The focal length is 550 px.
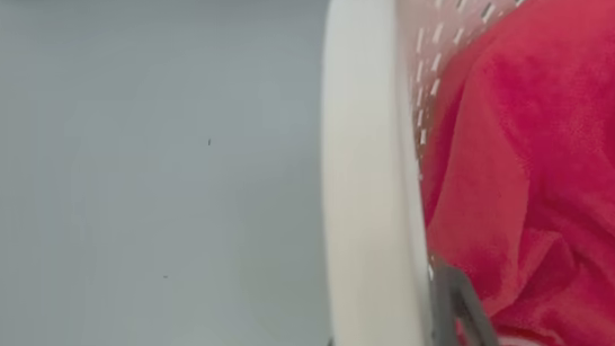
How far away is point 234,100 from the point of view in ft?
0.882

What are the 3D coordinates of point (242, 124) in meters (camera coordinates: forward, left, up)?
(0.265, 0.029, 0.021)

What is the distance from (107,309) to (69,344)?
0.021 meters

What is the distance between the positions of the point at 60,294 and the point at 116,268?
26 mm

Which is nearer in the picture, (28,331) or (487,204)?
(487,204)

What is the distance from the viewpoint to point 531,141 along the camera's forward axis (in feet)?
0.483

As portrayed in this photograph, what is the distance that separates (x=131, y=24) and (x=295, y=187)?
112 millimetres

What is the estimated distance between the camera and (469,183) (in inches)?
5.42

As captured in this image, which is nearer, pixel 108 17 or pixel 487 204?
pixel 487 204

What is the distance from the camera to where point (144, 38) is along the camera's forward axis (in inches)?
11.17

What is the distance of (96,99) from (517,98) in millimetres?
202

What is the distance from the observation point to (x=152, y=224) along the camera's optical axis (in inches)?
10.20

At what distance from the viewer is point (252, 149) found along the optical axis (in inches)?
10.28

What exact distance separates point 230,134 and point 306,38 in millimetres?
58

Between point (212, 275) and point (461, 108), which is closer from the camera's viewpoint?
point (461, 108)

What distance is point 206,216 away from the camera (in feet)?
0.841

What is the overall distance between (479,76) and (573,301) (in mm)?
67

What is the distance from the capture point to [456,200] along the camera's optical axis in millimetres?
138

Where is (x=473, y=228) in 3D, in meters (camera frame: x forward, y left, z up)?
(0.136, -0.042, -0.014)

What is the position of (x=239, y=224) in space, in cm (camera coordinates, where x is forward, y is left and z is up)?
(25.3, 3.0, -2.3)

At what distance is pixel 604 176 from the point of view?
14.1cm
